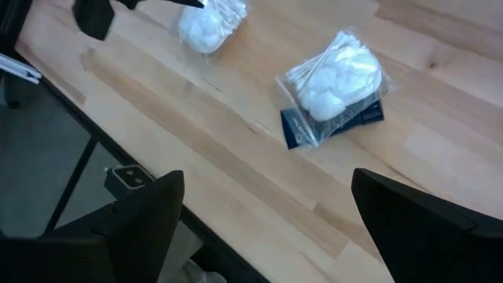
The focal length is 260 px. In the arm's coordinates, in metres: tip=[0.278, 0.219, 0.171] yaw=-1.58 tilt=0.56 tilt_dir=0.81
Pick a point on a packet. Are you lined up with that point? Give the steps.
Packet: pixel (336, 79)
Going straight down, the gripper lands at: (330, 159)
Offset right in the picture ≈ 0.010 m
Offset up in the picture ≈ 0.078 m
Picture right, in the arm's axes = (cos(yaw), sin(yaw)) = (cos(-1.58), sin(-1.58)) = (-0.009, -1.000)
Picture up, in the arm's axes = (-sin(yaw), cos(yaw)) = (1.000, -0.009)
Move = offset right * picture right + offset up * picture up = 0.010 * (-0.009, -1.000) + 0.078 * (1.000, -0.009) = (0.078, -0.011) m
Goal = tip + move = (0.278, 0.219) + (0.078, -0.011) = (0.356, 0.208) m
Length of the move = sqrt(0.078^2 + (-0.011)^2) = 0.079 m
Lined up (within 0.02 m)? 0.079 >= 0.02, so no
